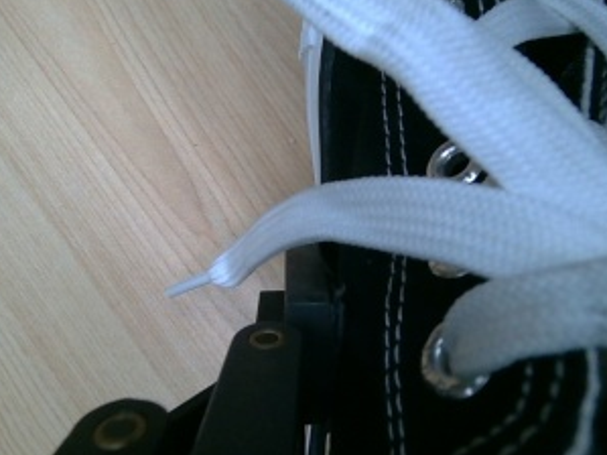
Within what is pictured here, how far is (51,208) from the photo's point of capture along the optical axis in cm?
14.0

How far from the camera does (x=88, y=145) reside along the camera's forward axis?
5.51 inches

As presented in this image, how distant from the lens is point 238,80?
0.139 meters

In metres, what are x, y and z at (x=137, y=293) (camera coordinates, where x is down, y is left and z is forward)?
(0.021, 0.052, 0.137)

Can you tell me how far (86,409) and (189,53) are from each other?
0.382 feet

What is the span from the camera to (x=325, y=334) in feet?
0.257

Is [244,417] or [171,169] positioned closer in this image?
[244,417]

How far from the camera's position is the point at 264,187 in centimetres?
13.7

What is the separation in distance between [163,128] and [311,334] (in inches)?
3.57

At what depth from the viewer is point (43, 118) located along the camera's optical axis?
14.1 cm

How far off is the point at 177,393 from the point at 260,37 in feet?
0.373

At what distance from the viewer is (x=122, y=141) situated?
0.457 ft

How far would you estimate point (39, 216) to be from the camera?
0.140 meters

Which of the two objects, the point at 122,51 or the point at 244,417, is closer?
the point at 244,417

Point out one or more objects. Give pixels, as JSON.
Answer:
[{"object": "loose lace", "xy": [441, 218]}]

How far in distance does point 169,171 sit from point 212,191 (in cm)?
1.5

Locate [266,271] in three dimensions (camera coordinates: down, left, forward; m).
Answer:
(0.013, 0.011, 0.129)
